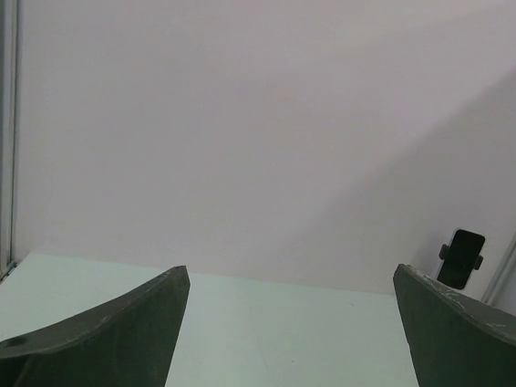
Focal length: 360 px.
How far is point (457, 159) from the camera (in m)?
0.830
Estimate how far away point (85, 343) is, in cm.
7.6
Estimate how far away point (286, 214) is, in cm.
77.7
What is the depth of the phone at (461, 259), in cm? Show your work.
True size: about 9.2 cm
Edge pixels: (441, 253), (479, 265)
Size in pixels = sqrt((479 - 441)^2 + (265 - 253)^2) = 40 px
Depth = focal length * true size / size in pixels = 360 * 9.2 / 40 = 82.8 cm
